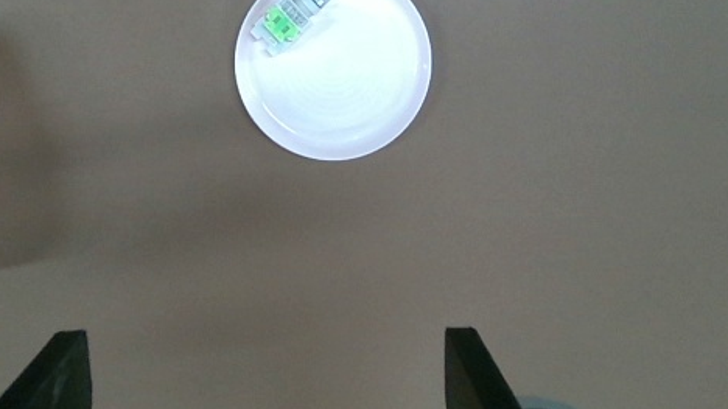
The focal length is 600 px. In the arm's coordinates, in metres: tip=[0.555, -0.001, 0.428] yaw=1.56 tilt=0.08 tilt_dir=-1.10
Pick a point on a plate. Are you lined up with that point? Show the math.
Plate: pixel (336, 97)
Spot straight below the gripper: (321, 113)
Offset right in the image ≈ 0.015 m
Offset up in the image ≈ 0.016 m
Image right, in the arm's axes = (cos(yaw), sin(yaw)) = (cos(1.56), sin(1.56)) = (0.011, 1.000)
Image up, in the arm's axes = (-sin(yaw), cos(yaw)) = (-1.000, 0.011)
Move = offset right × image right + offset up × image up = 0.015 × (0.011, 1.000) + 0.016 × (-1.000, 0.011) = (-0.016, 0.015) m
Goal = tip + move = (0.555, -0.001) + (-0.016, 0.015) = (0.539, 0.014) m
Length of the move = √((-0.016)² + 0.015²) = 0.022 m
Lined up (within 0.02 m)? 0.022 ≥ 0.02, so no
